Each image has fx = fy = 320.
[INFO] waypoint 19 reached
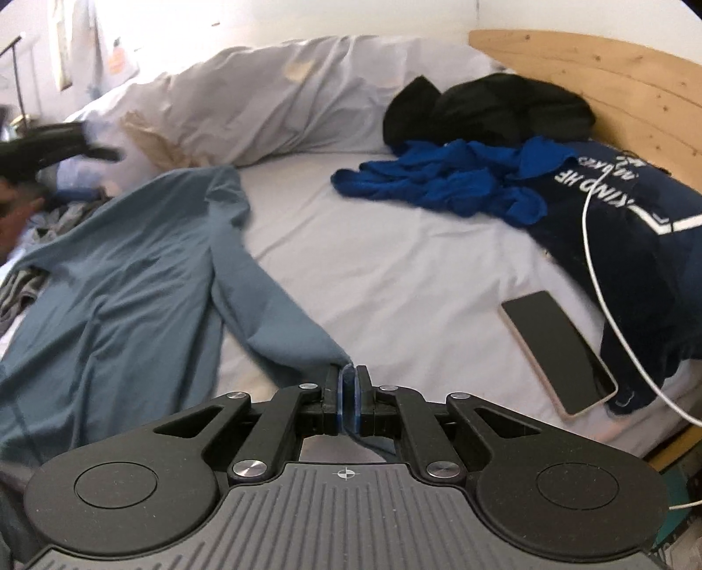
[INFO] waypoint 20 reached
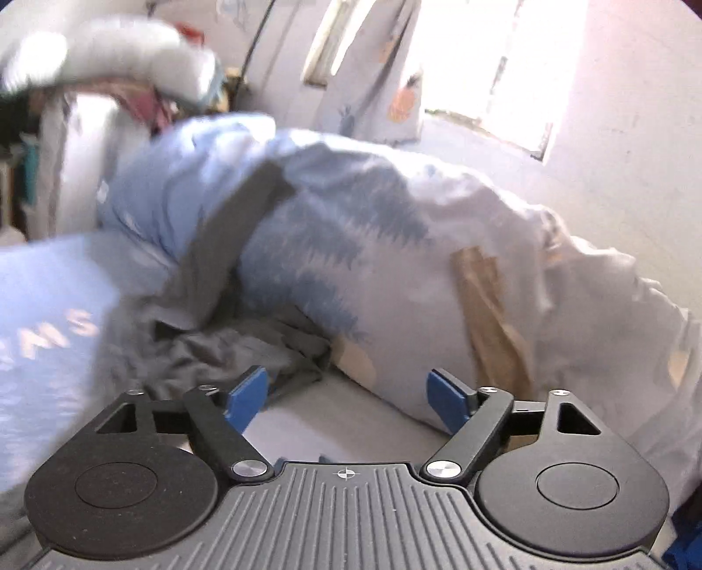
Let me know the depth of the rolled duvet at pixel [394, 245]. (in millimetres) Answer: ~386 mm
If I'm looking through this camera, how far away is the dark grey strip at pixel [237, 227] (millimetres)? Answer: ~420 mm
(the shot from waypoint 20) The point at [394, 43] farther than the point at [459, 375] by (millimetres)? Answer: ~453 mm
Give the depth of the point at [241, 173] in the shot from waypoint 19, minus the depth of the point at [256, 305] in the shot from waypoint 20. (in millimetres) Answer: 279 mm
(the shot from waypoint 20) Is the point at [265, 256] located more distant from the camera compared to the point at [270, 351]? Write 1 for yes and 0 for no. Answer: 1
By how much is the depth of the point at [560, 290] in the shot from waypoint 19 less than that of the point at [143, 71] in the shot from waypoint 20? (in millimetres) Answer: 302 mm
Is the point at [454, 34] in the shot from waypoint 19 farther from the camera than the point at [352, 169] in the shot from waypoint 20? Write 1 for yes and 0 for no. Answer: 1
